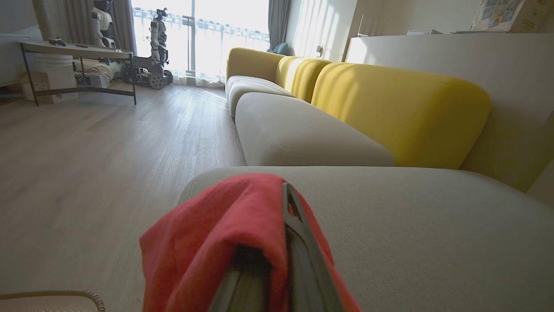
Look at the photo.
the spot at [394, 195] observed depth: 50.2 cm
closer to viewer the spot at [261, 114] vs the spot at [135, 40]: The spot at [261, 114]
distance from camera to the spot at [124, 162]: 113.8 cm
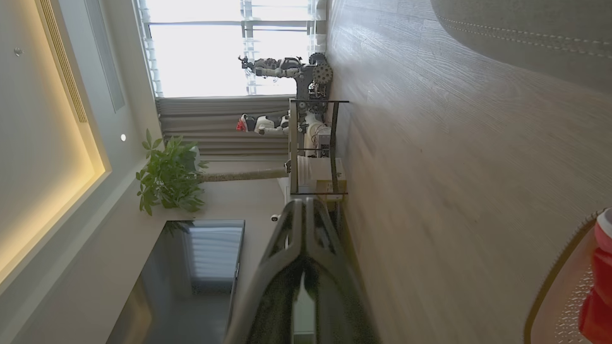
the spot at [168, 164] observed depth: 364.2 cm
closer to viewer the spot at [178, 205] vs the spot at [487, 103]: The spot at [487, 103]
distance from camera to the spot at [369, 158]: 194.0 cm
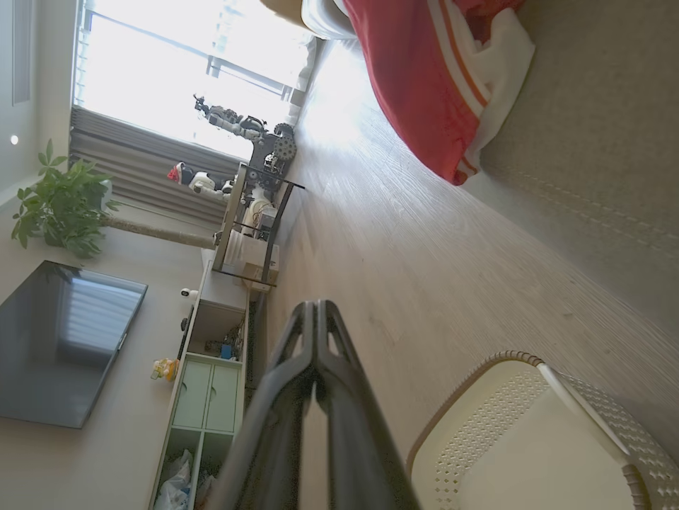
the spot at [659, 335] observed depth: 42.2 cm
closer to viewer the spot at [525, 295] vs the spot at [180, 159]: The spot at [525, 295]
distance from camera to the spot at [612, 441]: 33.0 cm
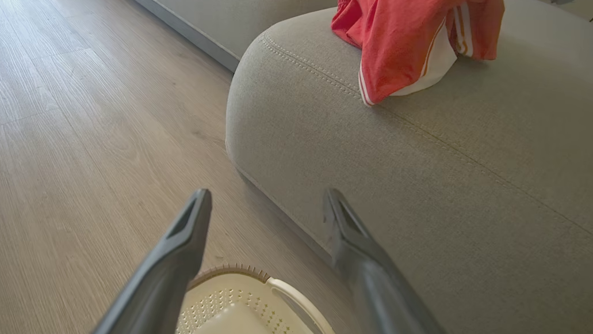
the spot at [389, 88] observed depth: 27.9 cm
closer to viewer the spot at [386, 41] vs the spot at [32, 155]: The spot at [386, 41]
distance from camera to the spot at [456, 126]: 28.9 cm
